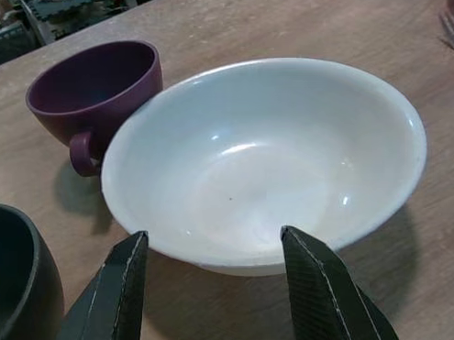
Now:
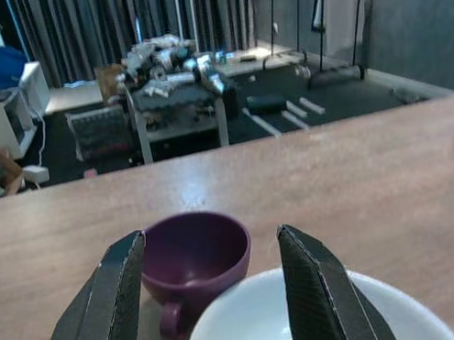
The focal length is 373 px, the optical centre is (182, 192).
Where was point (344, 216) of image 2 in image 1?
[264, 38]
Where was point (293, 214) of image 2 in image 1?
[212, 49]
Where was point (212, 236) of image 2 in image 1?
[120, 71]
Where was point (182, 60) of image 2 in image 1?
out of view
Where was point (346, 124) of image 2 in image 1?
out of view
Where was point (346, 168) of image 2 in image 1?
out of view
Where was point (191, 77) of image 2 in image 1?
out of view
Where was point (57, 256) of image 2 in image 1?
out of view
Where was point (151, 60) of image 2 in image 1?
out of view
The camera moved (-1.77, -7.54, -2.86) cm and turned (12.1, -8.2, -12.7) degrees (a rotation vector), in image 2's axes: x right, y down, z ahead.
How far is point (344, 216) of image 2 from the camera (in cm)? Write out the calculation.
In image 1: (264, 38)
Lens distortion: small
Without the rotation = (264, 38) rotated by (-12.1, 8.2, 12.7) degrees = (339, 145)
Shift in y = 145 - 216 = -71 px
Pixels from centre = 145 - 192 = -47 px
Depth = (focal length * move down - pixels from centre * move ahead) / shift = (373 * (-7.54) - (-47) * (-2.86)) / (-71) = (-2812.42 - 134.42) / (-71) = -2946.84 / (-71) = 41.5 cm
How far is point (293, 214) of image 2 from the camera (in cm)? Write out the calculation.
In image 1: (212, 49)
Lens distortion: small
Without the rotation = (212, 49) rotated by (-12.1, 8.2, 12.7) degrees = (285, 146)
Shift in y = 146 - 214 = -68 px
Pixels from centre = 146 - 192 = -46 px
Depth = (focal length * move down - pixels from centre * move ahead) / shift = (373 * (-7.54) - (-46) * (-2.86)) / (-68) = (-2812.42 - 131.56) / (-68) = -2943.98 / (-68) = 43.3 cm
